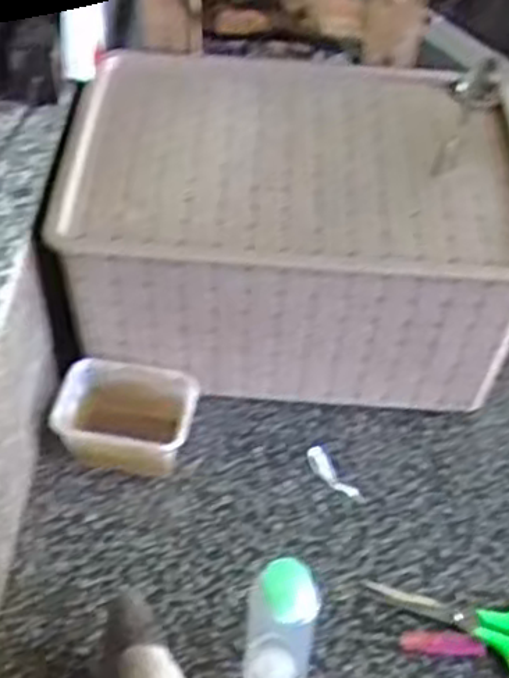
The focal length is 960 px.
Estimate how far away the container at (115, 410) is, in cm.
80.1
